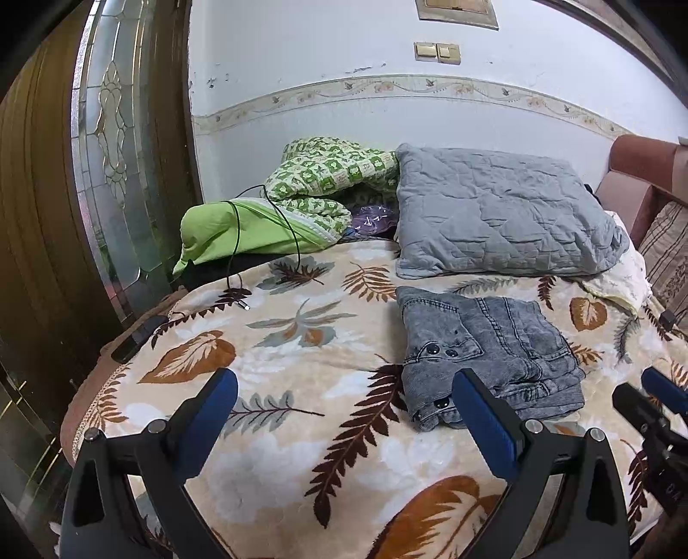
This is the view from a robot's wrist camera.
Verify: pixel [443, 259] has smaller depth from the camera than pixel [397, 367]. (Y/N)
N
What is the distance between the camera and pixel [369, 139]? Don't use digits.
Eighty-six centimetres
What distance is there between pixel [397, 367] and pixel [369, 139]? Don't use digits.
Eighty-seven centimetres
